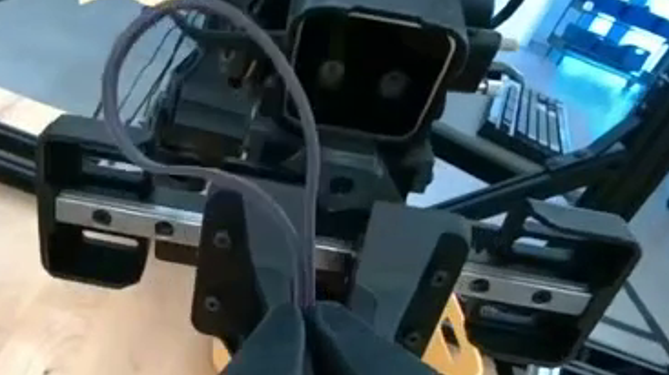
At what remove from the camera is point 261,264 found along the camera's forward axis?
0.534 feet

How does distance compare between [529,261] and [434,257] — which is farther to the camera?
[529,261]

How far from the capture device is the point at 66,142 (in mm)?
170

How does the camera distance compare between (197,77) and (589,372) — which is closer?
(197,77)

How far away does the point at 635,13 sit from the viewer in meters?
4.87

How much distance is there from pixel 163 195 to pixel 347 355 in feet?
0.41

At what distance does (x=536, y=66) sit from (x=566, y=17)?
648mm

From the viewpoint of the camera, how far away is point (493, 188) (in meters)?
0.54

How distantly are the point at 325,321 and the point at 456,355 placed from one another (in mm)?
417

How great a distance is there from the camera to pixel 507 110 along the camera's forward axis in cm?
111.4

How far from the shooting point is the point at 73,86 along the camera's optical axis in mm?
2582

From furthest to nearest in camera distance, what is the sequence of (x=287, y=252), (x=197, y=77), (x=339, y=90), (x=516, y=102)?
(x=516, y=102)
(x=197, y=77)
(x=339, y=90)
(x=287, y=252)

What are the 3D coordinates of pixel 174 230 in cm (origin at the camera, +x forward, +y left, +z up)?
(18.4, 5.2, -1.4)

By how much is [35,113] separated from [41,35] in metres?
2.67

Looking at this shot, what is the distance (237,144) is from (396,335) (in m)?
0.36

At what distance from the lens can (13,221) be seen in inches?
19.27

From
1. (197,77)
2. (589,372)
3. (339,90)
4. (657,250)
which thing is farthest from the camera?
(657,250)

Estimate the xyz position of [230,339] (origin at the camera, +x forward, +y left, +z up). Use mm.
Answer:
(182, 33, -48)

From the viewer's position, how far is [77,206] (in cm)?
17.8

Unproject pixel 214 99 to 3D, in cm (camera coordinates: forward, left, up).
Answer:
(49.7, 10.3, 7.5)

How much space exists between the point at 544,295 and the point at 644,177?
1.225 ft

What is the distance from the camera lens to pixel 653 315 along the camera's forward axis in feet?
9.46

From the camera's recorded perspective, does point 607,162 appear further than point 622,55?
No
